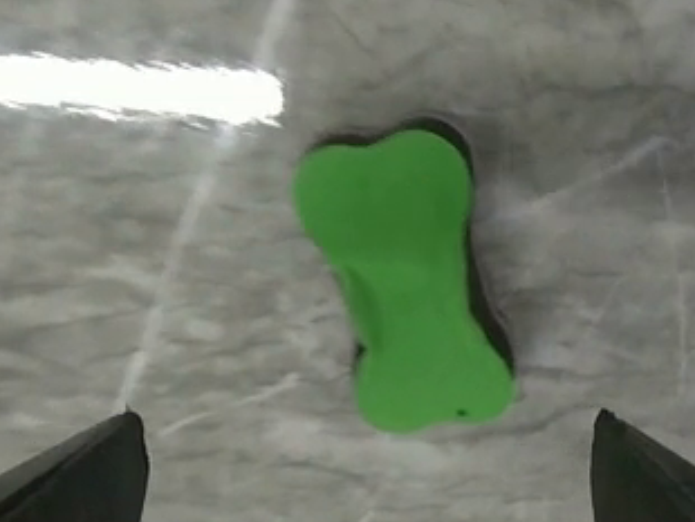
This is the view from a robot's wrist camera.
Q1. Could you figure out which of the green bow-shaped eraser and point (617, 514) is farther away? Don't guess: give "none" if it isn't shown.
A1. The green bow-shaped eraser.

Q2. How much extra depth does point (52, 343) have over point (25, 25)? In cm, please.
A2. 3.9 cm.

